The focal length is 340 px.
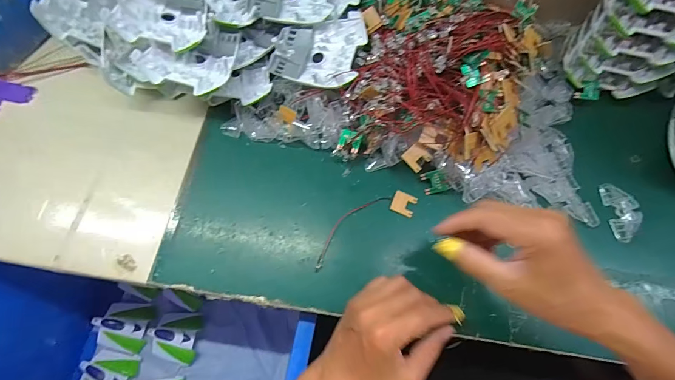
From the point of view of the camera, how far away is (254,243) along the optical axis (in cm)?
37.9

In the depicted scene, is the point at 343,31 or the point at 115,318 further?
the point at 115,318

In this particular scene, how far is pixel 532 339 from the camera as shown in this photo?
33.8 cm

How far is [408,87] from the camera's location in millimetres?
339

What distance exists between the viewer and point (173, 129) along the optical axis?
1.411 feet

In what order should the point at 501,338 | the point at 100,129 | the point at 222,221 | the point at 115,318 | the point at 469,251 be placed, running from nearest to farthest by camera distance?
the point at 469,251 < the point at 501,338 < the point at 222,221 < the point at 100,129 < the point at 115,318

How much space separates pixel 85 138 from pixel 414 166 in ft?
1.345

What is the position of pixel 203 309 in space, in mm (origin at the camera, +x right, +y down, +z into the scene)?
(-277, 245, 697)

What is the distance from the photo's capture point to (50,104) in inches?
17.59

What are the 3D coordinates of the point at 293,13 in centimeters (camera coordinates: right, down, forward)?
(-5.5, -22.1, 42.5)

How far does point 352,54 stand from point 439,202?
0.652 feet

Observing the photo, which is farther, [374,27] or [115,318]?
[115,318]

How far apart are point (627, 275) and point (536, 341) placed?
0.417 ft

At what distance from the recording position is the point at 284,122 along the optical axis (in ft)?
1.359

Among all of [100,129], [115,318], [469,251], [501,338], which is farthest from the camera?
[115,318]

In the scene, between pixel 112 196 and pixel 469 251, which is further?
pixel 112 196

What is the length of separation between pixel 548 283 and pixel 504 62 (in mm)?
247

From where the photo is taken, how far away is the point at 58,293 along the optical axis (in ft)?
1.962

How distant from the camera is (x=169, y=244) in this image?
0.378 metres

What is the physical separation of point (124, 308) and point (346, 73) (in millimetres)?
663

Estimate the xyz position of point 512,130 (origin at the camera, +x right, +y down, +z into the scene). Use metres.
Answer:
(0.186, -0.064, 0.360)

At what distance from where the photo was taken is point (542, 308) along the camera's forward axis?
0.240 m

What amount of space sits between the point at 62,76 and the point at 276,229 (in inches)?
14.39
